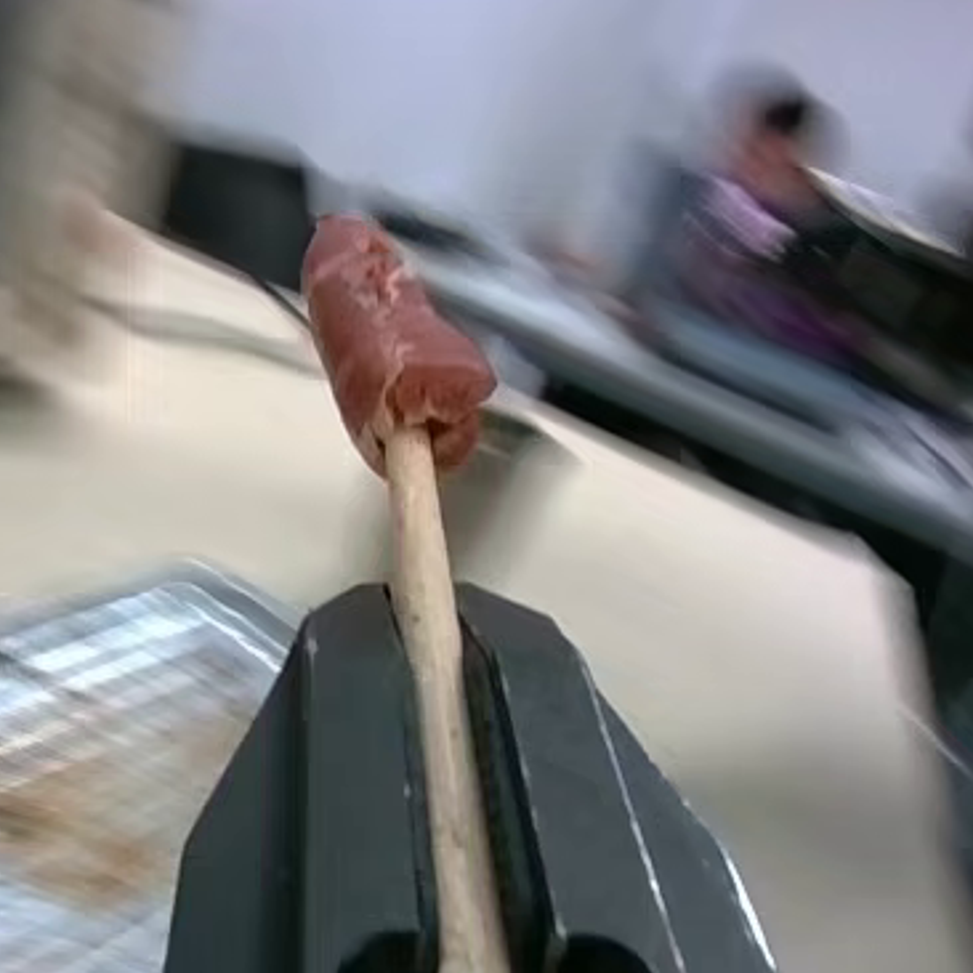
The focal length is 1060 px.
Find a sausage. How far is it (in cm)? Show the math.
Pixel: (402, 370)
Edge pixels: (327, 373), (439, 317)
Span in pixels = √((439 − 327)² + (373 − 317)²) = 125 px
Physical span ≈ 1.6 cm
Distance = focal length × physical span / span in pixels = 1060 × 1.6 / 125 = 13.6 cm
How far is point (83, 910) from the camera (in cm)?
21.2
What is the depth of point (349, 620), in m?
0.084
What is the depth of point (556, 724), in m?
0.073
